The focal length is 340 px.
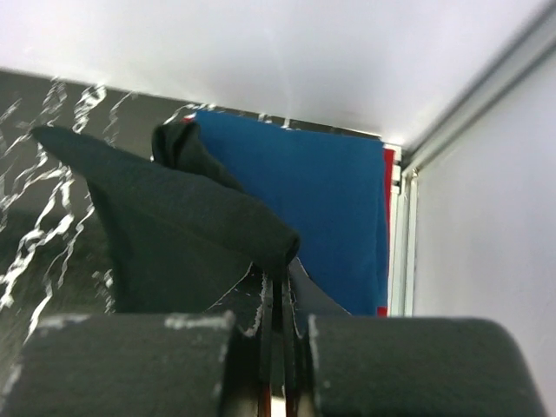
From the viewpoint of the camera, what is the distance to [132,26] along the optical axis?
1.094 ft

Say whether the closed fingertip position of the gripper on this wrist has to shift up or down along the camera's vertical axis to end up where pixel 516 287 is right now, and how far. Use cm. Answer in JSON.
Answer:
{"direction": "down", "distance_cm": 3.9}

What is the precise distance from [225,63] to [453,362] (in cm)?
38.1

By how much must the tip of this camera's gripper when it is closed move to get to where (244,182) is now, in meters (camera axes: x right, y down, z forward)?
(-0.038, -0.052, 0.216)

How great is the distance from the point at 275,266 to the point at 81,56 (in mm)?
408

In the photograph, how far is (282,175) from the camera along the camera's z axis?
371 millimetres

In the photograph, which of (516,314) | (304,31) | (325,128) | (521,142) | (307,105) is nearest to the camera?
(516,314)

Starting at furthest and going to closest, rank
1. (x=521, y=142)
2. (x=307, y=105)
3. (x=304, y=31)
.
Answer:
(x=307, y=105)
(x=304, y=31)
(x=521, y=142)

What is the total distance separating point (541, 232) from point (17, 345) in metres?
0.483

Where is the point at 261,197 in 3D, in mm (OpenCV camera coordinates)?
(-21, -15, 360)

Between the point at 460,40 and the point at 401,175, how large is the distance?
0.196m

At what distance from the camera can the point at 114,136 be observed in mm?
418

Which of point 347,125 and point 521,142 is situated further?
point 347,125

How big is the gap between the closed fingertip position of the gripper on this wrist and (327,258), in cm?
19.3

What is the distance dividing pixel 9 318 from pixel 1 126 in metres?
0.232

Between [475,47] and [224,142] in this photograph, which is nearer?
[475,47]

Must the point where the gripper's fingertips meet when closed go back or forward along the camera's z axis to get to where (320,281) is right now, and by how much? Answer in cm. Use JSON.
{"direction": "forward", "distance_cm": 17.2}

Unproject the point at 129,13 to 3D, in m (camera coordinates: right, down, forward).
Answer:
(-0.143, -0.188, 0.318)

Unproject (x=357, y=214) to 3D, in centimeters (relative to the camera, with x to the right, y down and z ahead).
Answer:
(8.0, 0.2, 35.7)

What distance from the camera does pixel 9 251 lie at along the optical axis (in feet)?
1.210

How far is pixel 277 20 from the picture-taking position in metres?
0.297

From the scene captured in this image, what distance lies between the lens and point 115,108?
429 mm

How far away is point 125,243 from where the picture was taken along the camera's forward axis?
0.295m

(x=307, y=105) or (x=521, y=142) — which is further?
(x=307, y=105)

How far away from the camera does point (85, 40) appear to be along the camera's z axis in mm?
363

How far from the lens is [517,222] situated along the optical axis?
0.268 metres

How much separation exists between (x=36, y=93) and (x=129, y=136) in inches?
5.32
